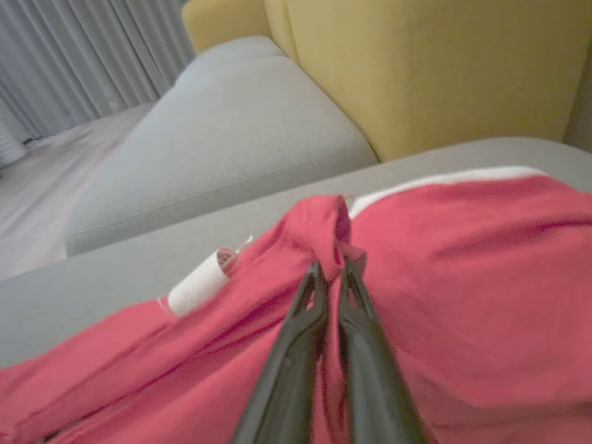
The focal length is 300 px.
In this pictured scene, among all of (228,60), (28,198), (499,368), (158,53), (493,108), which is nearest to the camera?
(499,368)

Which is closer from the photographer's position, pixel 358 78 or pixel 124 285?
pixel 124 285

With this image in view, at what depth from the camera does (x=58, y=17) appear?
2.968 metres

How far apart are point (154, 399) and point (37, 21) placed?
13.393ft

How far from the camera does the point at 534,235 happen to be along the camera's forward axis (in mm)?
153

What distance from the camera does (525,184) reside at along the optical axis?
0.605ft

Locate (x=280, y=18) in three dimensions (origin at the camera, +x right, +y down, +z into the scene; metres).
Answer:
(-0.069, -0.934, 1.475)

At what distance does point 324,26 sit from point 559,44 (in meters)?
0.480

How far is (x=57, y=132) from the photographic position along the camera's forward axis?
136.31 inches

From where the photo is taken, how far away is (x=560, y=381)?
10.6cm

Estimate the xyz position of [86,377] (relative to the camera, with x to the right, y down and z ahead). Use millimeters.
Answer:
(-90, 67, 132)

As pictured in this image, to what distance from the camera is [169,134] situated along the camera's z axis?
2.255 feet

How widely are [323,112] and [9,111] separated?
13.243 ft

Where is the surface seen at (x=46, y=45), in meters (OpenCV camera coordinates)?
(-2.309, -1.631, 3.068)

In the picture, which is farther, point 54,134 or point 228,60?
point 54,134

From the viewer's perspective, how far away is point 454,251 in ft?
0.501

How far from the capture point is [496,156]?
0.319 meters

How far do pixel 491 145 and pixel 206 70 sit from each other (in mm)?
1329

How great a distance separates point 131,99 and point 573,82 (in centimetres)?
379.3

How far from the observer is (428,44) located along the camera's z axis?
0.378 m

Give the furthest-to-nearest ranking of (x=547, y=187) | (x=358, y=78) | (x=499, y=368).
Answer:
1. (x=358, y=78)
2. (x=547, y=187)
3. (x=499, y=368)

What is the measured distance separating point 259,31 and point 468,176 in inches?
102.73

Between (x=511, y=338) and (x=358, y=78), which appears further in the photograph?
(x=358, y=78)
